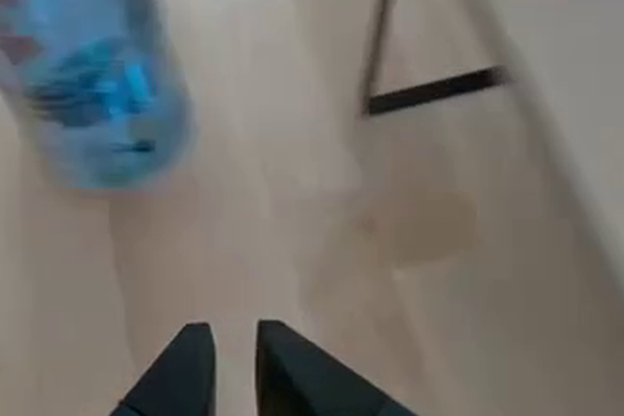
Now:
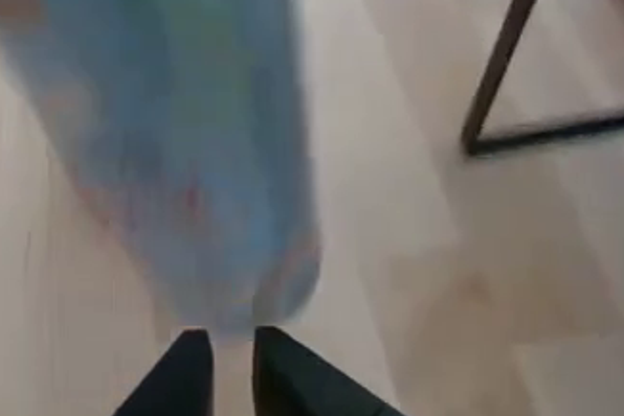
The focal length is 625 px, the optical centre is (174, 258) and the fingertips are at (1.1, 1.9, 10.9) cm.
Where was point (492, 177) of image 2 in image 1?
[385, 128]
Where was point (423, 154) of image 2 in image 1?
[329, 109]
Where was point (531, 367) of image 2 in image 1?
[407, 287]
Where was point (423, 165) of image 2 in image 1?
[329, 120]
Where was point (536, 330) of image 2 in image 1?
[411, 257]
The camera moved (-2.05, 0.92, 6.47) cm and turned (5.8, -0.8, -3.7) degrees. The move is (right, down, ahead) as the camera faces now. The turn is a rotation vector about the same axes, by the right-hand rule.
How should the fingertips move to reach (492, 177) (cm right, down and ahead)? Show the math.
In image 1: (385, 128)
Lens distortion: small
Without the rotation = (385, 128) rotated by (-5.8, 0.8, 3.7) degrees = (397, 206)
Parallax in x = 397 − 492 = -95 px
Pixels from centre = 397 − 174 = 223 px
Depth = (focal length × move right − pixels from centre × move ahead) ÷ parallax = (625 × (-2.05) − 223 × 6.47) ÷ (-95) = (-1281.25 − 1442.81) ÷ (-95) = -2724.06 ÷ (-95) = 28.7 cm
Right of the camera = (x − centre x) × depth ÷ focal length = (492 − 174) × 28.7 ÷ 625 = 14.6 cm
Down from the camera = (y − centre y) × depth ÷ focal length = (177 − 258) × 28.7 ÷ 625 = -3.7 cm
From the fingertips = (right, down, depth) − fingertips = (14.6, -3.7, 28.7) − (1.1, 1.9, 10.9) = (13.5, -5.6, 17.8) cm
Would closing now pinch that exact spot? no
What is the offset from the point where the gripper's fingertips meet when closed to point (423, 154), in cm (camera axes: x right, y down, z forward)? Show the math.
In image 1: (329, 109)
Lens distortion: small
Without the rotation = (329, 109) rotated by (-5.8, 0.8, 3.7) degrees = (343, 184)
Parallax in x = 343 − 423 = -80 px
Pixels from centre = 343 − 174 = 169 px
Depth = (focal length × move right − pixels from centre × move ahead) ÷ parallax = (625 × (-2.05) − 169 × 6.47) ÷ (-80) = (-1281.25 − 1093.43) ÷ (-80) = -2374.68 ÷ (-80) = 29.7 cm
Right of the camera = (x − centre x) × depth ÷ focal length = (423 − 174) × 29.7 ÷ 625 = 11.8 cm
Down from the camera = (y − centre y) × depth ÷ focal length = (154 − 258) × 29.7 ÷ 625 = -4.9 cm
From the fingertips = (right, down, depth) − fingertips = (11.8, -4.9, 29.7) − (1.1, 1.9, 10.9) = (10.7, -6.8, 18.8) cm
Would closing now pinch that exact spot? no
